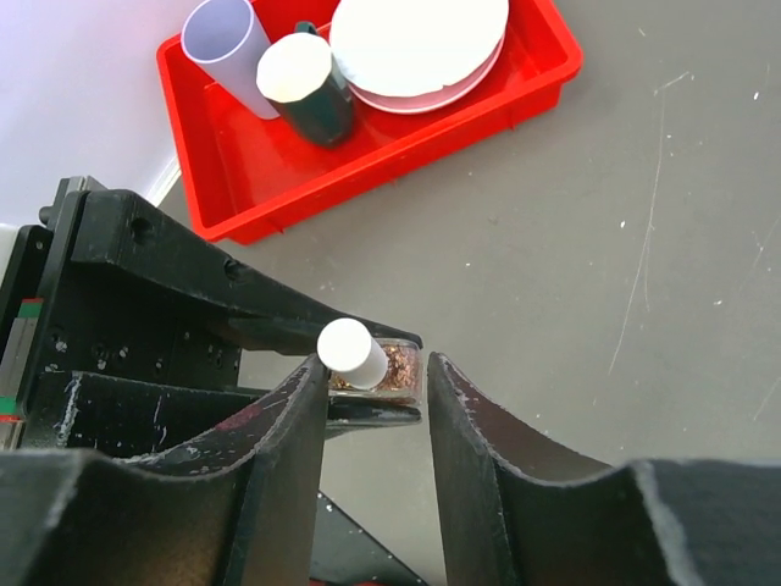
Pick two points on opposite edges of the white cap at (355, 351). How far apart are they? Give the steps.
Physical size ≈ 1.4 cm
Opposite edges: (336, 371), (371, 336)
Apparent size = √((371 - 336)² + (371 - 336)²) = 49 px
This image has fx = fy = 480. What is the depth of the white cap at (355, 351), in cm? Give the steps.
Depth = focal length × physical size / apparent size = 480 × 1.4 / 49 = 13.7 cm
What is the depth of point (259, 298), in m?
0.16
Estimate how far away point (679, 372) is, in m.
0.44
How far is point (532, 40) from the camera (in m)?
0.53
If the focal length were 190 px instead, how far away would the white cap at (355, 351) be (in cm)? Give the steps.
Depth = focal length × physical size / apparent size = 190 × 1.4 / 49 = 5.4 cm
